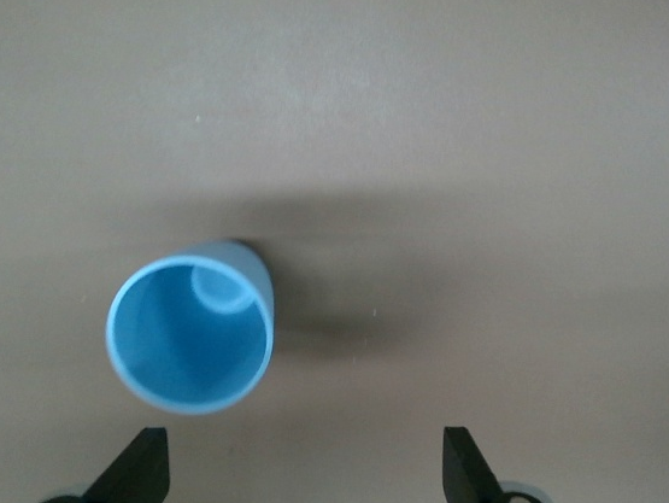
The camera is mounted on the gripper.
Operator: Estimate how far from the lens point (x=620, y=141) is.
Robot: 32.5 centimetres
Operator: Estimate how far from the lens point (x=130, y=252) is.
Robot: 31.9 centimetres
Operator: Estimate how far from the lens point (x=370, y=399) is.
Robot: 35.5 centimetres
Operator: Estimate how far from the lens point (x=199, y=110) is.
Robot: 30.2 centimetres
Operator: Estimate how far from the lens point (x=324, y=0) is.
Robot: 29.3 centimetres
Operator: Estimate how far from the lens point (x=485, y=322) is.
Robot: 34.8 centimetres
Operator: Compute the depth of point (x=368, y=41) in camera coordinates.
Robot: 30.0 centimetres
